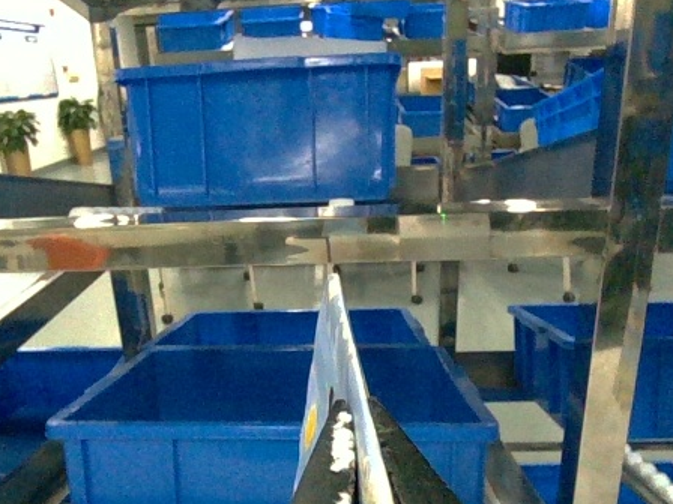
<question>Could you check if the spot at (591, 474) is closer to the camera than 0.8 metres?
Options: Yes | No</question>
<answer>Yes</answer>
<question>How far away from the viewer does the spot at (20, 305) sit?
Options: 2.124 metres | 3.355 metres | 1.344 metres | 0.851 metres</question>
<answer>0.851 metres</answer>
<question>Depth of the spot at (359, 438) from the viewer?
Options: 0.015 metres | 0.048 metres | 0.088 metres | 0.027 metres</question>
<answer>0.088 metres</answer>
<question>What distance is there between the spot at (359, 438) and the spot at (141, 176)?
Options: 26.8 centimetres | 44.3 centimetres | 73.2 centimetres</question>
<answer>73.2 centimetres</answer>
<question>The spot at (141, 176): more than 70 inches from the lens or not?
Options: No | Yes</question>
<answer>No</answer>
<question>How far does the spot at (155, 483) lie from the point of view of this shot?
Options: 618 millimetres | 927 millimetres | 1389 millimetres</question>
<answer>618 millimetres</answer>
